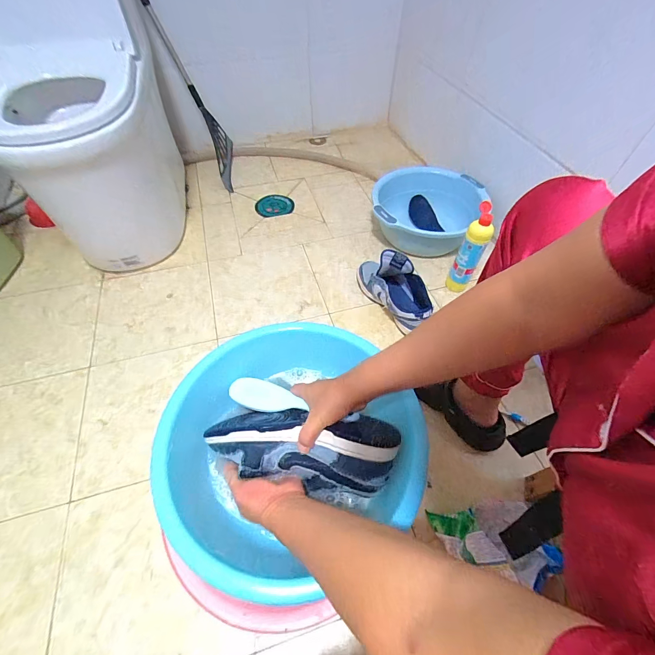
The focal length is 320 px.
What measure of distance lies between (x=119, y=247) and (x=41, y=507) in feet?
2.000

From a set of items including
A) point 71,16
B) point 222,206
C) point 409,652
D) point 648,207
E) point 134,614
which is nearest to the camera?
point 409,652

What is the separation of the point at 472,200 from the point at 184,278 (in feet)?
3.188

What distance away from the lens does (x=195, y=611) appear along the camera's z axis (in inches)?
20.52

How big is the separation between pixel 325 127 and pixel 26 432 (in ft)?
4.970

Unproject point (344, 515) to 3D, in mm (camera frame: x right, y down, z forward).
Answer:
(17, 192, 331)

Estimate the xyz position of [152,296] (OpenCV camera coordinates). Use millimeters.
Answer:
(-497, -88, 921)

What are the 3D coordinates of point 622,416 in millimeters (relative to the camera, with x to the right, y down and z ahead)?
(156, 47, 172)

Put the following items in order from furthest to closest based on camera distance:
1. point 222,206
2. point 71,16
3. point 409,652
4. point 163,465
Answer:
1. point 222,206
2. point 71,16
3. point 163,465
4. point 409,652

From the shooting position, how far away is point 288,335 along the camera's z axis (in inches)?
20.64

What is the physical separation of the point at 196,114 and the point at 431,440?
1.273 meters

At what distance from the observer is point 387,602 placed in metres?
0.219

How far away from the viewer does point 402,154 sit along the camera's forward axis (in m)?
1.506

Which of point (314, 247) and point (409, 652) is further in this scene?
point (314, 247)

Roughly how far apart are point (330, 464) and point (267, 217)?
0.969 metres

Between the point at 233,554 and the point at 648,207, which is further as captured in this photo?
the point at 233,554

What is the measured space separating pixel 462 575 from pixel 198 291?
902 mm

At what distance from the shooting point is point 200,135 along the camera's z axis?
1193mm

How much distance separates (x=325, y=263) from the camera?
1.026 m

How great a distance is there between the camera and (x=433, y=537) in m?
0.608

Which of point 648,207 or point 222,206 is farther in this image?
point 222,206

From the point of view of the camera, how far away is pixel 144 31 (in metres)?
0.858

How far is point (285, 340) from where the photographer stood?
1.733ft
